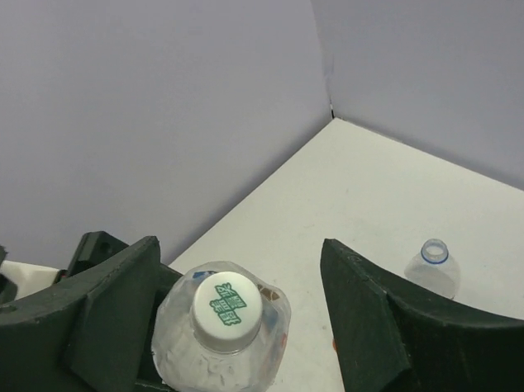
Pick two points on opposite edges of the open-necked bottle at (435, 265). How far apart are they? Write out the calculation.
True size ≈ 6.4 cm
Edges: (416, 255), (459, 277)
Apparent size = √((459 − 416)² + (277 − 255)²) = 48 px
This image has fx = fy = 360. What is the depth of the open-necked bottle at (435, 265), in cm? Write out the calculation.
Depth = focal length × true size / apparent size = 360 × 6.4 / 48 = 48.0 cm
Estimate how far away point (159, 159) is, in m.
0.71
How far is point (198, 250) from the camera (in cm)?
84.3
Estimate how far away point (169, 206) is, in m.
0.78
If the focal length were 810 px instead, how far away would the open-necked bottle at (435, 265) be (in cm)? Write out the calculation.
Depth = focal length × true size / apparent size = 810 × 6.4 / 48 = 108.0 cm
